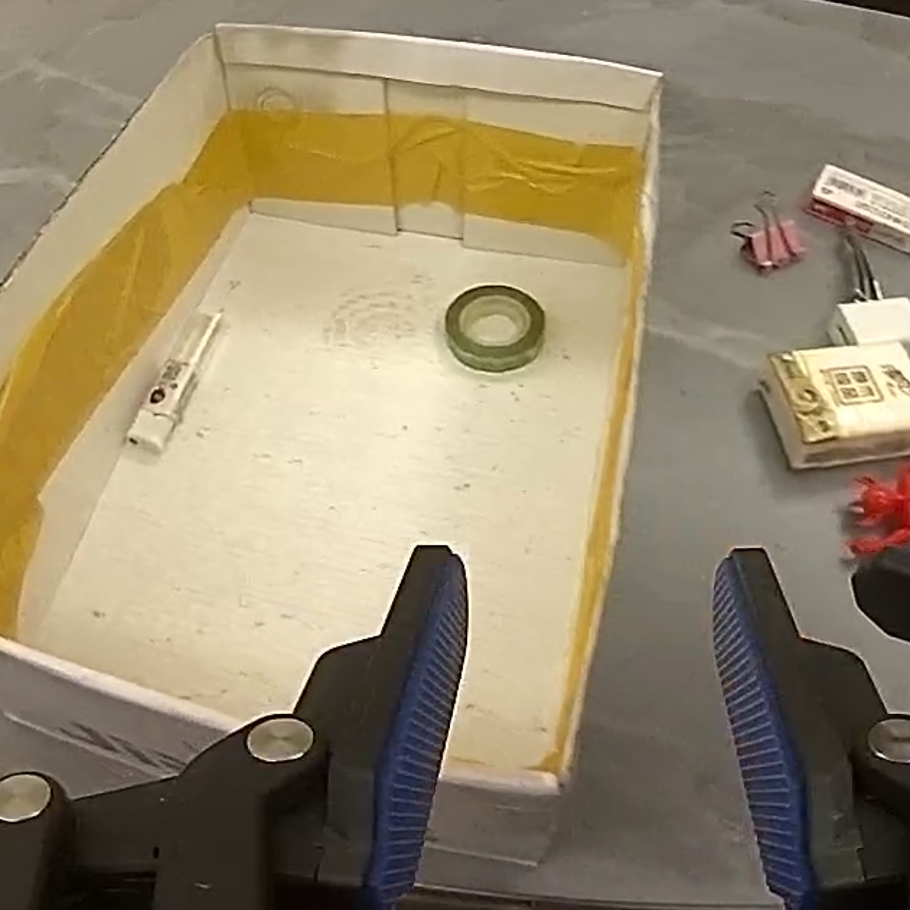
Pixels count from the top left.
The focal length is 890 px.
When the green tape roll near [498, 328] is pulled away from the small white tube near [173, 382], which side of the green tape roll near [498, 328] goes first, right or left? -> Right
Rotate the picture so its left edge becomes the top. Is the small white tube near [173, 382] now below or above the green tape roll near [498, 328]? -> Above
